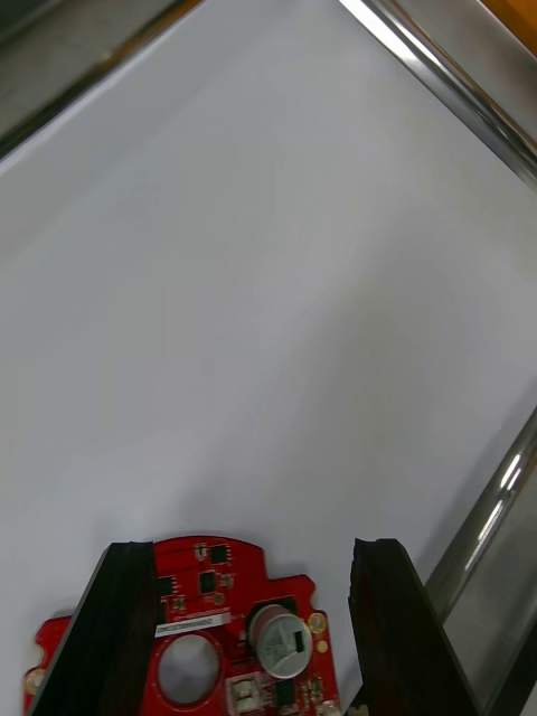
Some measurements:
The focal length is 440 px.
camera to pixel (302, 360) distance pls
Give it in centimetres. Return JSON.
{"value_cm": 16.1}
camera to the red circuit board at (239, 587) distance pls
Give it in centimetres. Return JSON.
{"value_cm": 14.1}
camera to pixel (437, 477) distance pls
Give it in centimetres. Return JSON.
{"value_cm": 16.6}
